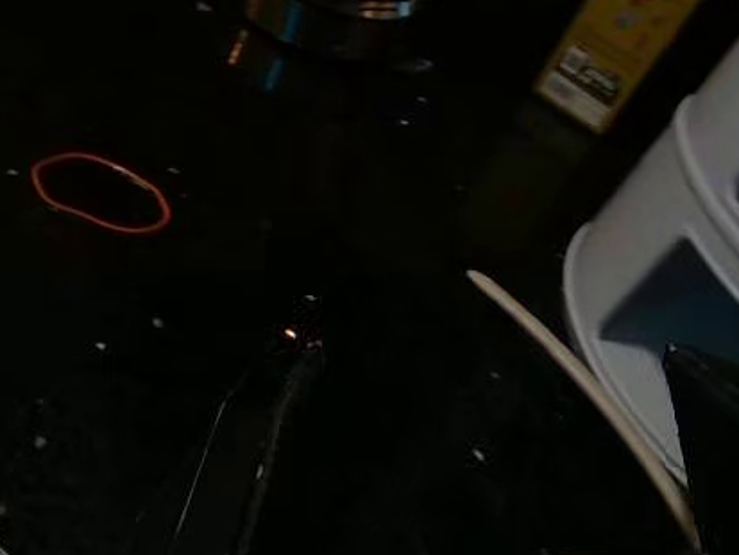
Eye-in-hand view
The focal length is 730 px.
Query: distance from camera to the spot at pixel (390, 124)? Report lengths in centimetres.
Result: It's 47.8 centimetres away.
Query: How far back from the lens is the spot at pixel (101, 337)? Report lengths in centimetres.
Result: Roughly 28.7 centimetres from the viewpoint.
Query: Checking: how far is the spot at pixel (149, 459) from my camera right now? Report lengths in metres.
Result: Maybe 0.262 metres.
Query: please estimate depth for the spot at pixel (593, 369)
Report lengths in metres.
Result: Somewhere near 0.363 metres.
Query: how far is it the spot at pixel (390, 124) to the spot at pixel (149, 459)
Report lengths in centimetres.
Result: ~28.6 centimetres
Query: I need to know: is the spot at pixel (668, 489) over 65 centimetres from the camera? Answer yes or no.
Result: no
